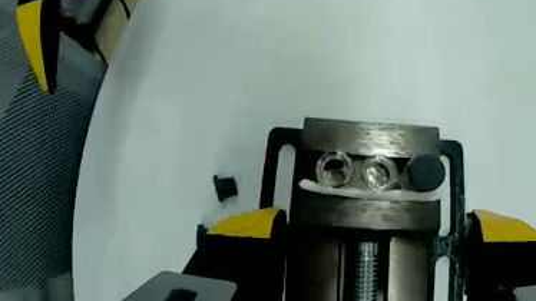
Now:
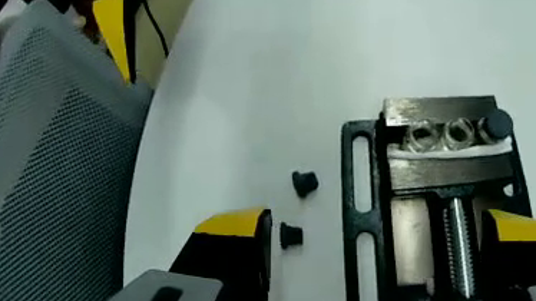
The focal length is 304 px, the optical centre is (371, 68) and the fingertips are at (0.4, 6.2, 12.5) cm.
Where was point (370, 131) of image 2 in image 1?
[297, 142]
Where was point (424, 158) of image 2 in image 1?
[334, 194]
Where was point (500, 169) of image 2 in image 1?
[423, 219]
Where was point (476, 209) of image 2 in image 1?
[392, 254]
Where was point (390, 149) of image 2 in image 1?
[299, 177]
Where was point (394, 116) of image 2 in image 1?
[311, 140]
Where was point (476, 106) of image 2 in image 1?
[412, 139]
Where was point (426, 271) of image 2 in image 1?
out of view
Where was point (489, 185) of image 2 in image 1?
[408, 233]
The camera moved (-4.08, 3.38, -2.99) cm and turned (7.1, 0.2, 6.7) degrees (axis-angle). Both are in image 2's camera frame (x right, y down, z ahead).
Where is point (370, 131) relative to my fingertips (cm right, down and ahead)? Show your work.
Match in image 1: (297, 142)
Lens distortion: small
Without the rotation = (297, 142) rotated by (-7.1, -0.2, -6.7) degrees = (305, 192)
Parallax in x = 305 - 370 = -65 px
Pixels from centre = 305 - 371 = -66 px
Depth = (focal length · move right - pixels from centre · move ahead) / parallax = (304 · (-4.08) - (-66) · (-2.99)) / (-65) = (-1240.32 - 197.34) / (-65) = -1437.66 / (-65) = 22.1 cm
Right of the camera = (x - centre x) · depth / focal length = (370 - 371) · 22.1 / 304 = -0.1 cm
Down from the camera = (y - centre y) · depth / focal length = (131 - 68) · 22.1 / 304 = 4.6 cm
Offset = (right, down, depth) - fingertips = (-0.1, 4.6, 22.1) - (0.4, 6.2, 12.5) = (-0.5, -1.6, 9.6) cm
Between the fingers? no
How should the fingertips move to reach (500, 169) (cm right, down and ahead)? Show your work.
Match in image 1: (423, 219)
Lens distortion: significant, but it mostly cancels in the depth
Without the rotation = (423, 219) rotated by (-7.1, -0.2, -6.7) degrees = (446, 261)
Parallax in y = 261 - 169 = 92 px
Pixels from centre = 261 - 68 = 193 px
Depth = (focal length · move down - pixels from centre · move ahead) / parallax = (304 · 3.38 - 193 · (-2.99)) / 92 = (1027.52 - (-577.07)) / 92 = 1604.59 / 92 = 17.4 cm
Right of the camera ≈ 8.3 cm
Down from the camera ≈ 6.5 cm
Offset = (right, down, depth) - fingertips = (8.3, 6.5, 17.4) - (0.4, 6.2, 12.5) = (7.9, 0.3, 4.9) cm
Between the fingers? no
